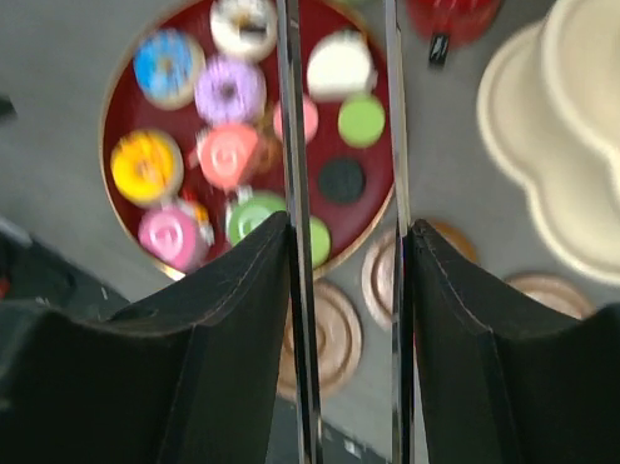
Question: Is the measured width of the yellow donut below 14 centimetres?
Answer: yes

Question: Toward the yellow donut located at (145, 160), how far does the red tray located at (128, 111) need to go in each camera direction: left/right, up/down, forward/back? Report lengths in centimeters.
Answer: right: 3.3 centimetres, down: 5.0 centimetres and back: 3.4 centimetres

